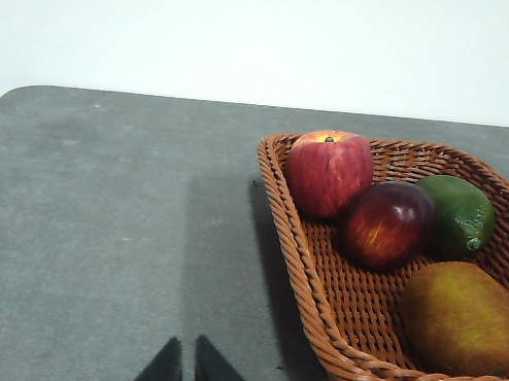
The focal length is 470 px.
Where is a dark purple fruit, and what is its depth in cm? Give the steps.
Pixel: (387, 223)
Opposite edges: (386, 181), (386, 271)
Apparent size = 271 - 181 = 90 px
Real size ≈ 6.4 cm
Distance = focal length × real size / apparent size = 470 × 6.4 / 90 = 33.4 cm
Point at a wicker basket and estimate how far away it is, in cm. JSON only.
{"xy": [336, 332], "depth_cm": 21.1}
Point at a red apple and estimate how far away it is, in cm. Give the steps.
Pixel: (328, 173)
Opposite edges: (317, 131), (343, 208)
Apparent size = √((343 - 317)² + (208 - 131)²) = 81 px
Real size ≈ 6.9 cm
Distance = focal length × real size / apparent size = 470 × 6.9 / 81 = 40.0 cm
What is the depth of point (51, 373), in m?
0.257
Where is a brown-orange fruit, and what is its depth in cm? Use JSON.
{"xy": [459, 318], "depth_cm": 24.9}
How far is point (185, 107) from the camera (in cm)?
68.4
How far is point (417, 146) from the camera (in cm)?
43.0
